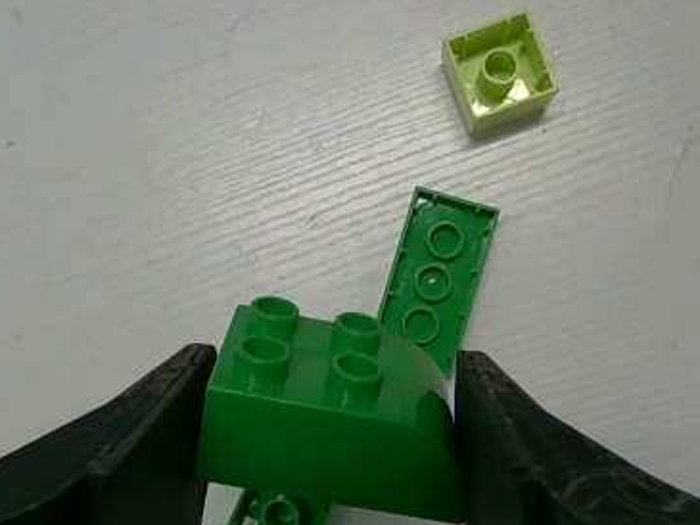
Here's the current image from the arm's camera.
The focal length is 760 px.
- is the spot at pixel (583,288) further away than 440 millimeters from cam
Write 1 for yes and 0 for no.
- 0
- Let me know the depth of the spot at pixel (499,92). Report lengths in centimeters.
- 27.4 centimeters.
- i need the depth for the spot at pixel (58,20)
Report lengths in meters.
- 0.302 meters.
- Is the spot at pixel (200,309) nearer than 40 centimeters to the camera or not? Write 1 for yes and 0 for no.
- 1
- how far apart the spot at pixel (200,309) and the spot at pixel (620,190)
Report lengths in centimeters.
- 16.4 centimeters.
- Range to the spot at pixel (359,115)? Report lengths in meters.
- 0.290 meters.
